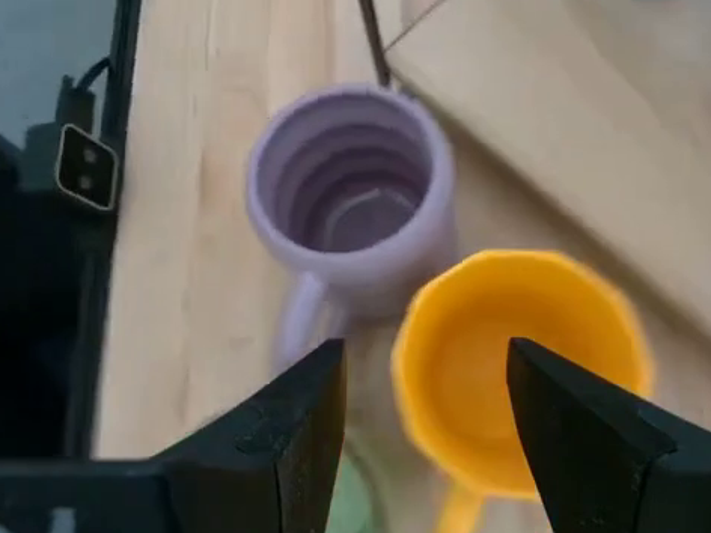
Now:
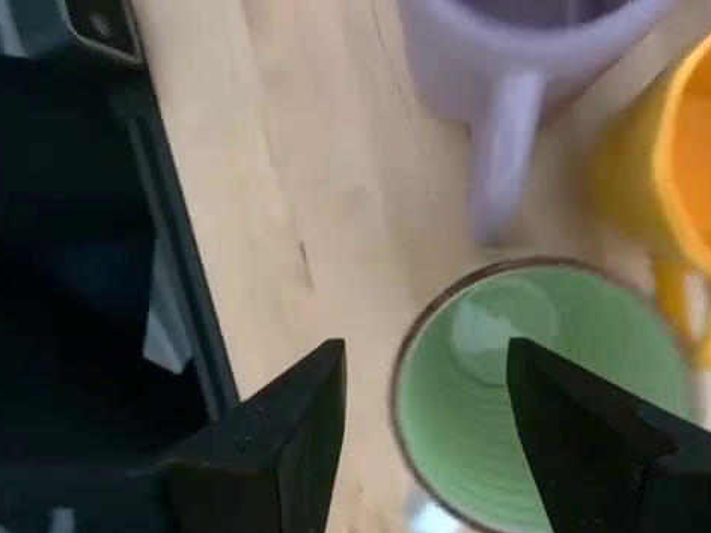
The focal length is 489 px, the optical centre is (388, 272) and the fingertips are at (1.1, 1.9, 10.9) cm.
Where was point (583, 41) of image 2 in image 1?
[360, 257]
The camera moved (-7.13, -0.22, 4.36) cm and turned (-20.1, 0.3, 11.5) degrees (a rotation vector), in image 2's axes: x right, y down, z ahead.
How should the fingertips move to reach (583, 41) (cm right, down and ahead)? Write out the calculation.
Same point in image 1: (360, 257)
Lens distortion: small
With the camera's turn undone = (360, 257) rotated by (20.1, -0.3, -11.5) degrees = (334, 84)
Disparity in x = 334 - 583 = -249 px
Pixels from centre = 334 - 388 = -54 px
Depth = (focal length · move right - pixels from centre · move ahead) / disparity = (489 · (-7.13) - (-54) · 4.36) / (-249) = (-3486.57 - (-235.44)) / (-249) = -3251.13 / (-249) = 13.1 cm
Right of the camera = (x - centre x) · depth / focal length = (583 - 388) · 13.1 / 489 = 5.2 cm
Down from the camera = (y - centre y) · depth / focal length = (41 - 272) · 13.1 / 489 = -6.2 cm
From the fingertips = (right, down, depth) - fingertips = (5.2, -6.2, 13.1) - (1.1, 1.9, 10.9) = (4.1, -8.1, 2.2) cm
Between the fingers? no
